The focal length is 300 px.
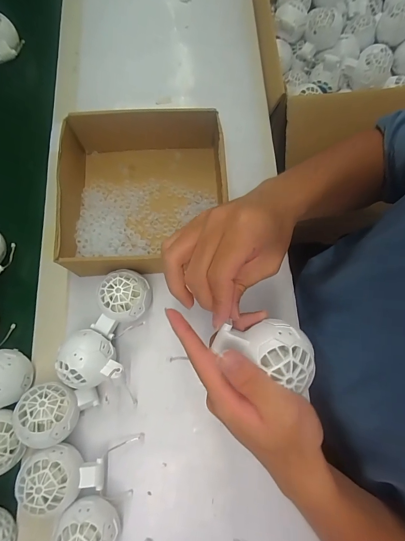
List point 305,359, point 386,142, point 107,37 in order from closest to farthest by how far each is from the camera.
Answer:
point 305,359
point 386,142
point 107,37

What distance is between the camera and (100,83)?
521mm

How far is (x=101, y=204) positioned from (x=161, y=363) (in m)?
0.23

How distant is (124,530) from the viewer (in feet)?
1.07

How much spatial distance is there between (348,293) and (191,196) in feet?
0.79

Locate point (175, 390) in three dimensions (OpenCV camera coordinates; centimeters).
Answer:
(-3.4, 14.8, 36.9)

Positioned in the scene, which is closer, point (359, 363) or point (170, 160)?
point (359, 363)

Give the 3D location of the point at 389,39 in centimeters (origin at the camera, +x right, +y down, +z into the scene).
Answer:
(34.3, -42.2, 55.0)

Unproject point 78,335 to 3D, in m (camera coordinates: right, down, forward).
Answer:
(-0.138, 0.072, 0.333)

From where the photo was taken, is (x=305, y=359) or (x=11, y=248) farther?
(x=11, y=248)

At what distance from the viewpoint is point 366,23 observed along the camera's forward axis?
1.867 ft

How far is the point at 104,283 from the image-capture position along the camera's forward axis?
34.8 centimetres

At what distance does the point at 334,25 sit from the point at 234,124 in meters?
0.29

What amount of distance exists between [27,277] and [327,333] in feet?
1.46

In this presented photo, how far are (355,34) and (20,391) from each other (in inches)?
31.59

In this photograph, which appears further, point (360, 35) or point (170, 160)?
point (360, 35)

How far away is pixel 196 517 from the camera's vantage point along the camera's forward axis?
333 mm

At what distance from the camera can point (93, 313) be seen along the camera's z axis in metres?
0.39

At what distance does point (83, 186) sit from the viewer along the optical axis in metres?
0.42

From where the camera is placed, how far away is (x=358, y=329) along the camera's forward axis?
1.010 ft

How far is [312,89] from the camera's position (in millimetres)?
536

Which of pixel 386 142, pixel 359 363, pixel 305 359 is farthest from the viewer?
pixel 386 142
